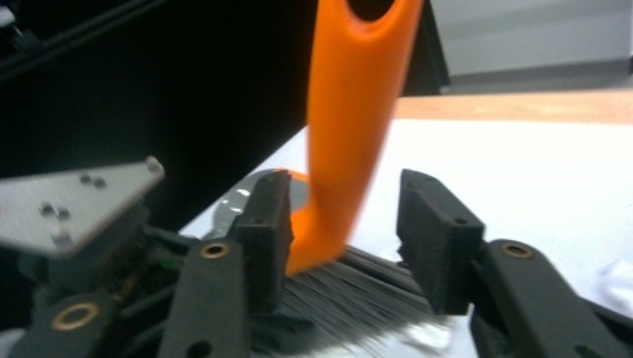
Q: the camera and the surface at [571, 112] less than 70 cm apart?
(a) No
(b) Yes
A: b
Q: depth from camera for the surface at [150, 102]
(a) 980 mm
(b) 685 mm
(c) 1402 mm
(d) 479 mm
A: b
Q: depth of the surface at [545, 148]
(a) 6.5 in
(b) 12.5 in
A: b
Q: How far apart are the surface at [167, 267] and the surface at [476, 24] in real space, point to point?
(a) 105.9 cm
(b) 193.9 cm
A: b
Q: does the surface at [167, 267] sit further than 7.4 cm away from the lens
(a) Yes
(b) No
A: a
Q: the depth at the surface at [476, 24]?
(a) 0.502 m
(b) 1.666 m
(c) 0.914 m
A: b
